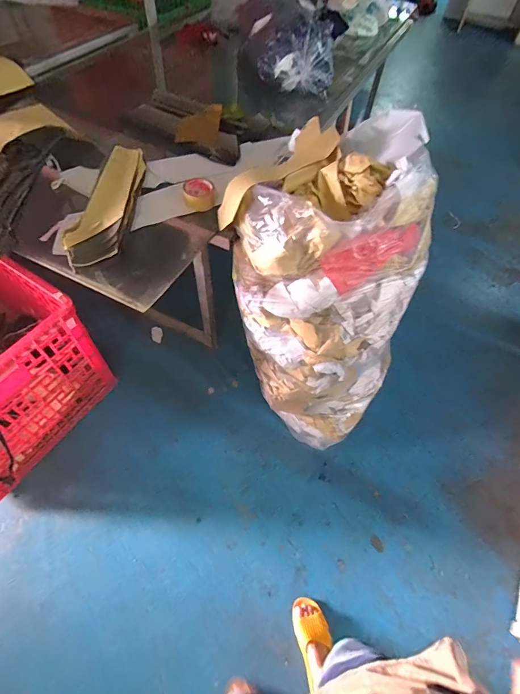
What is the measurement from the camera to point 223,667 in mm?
957

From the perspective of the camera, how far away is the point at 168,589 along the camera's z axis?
3.435 ft

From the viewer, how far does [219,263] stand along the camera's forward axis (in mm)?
1258

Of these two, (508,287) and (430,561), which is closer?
(430,561)

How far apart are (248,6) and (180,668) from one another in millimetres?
2482

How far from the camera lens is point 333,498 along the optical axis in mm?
1191

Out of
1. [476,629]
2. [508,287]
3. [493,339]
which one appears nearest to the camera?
[476,629]

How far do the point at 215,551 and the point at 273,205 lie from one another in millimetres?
1038

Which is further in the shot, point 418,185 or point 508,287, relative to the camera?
point 508,287

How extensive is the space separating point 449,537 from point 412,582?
19.2 centimetres

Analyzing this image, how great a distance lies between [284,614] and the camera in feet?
3.36

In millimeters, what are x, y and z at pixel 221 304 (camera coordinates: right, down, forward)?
(-152, -170, 1376)

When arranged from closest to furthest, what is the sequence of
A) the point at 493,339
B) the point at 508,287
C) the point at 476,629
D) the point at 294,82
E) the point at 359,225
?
the point at 359,225
the point at 476,629
the point at 294,82
the point at 493,339
the point at 508,287

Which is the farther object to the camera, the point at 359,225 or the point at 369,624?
the point at 369,624

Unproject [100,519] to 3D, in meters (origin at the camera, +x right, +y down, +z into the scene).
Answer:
(-0.513, 0.556, 1.119)

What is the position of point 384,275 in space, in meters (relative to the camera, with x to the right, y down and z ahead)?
(0.318, -0.183, 0.889)

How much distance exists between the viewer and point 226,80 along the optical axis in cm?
189.9

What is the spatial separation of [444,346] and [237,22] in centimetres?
185.3

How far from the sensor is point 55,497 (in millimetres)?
1151

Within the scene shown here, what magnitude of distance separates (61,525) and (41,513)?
0.08 m

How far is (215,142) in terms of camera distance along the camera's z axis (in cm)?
108.5

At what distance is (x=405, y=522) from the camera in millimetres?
1156

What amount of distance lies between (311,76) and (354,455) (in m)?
1.45
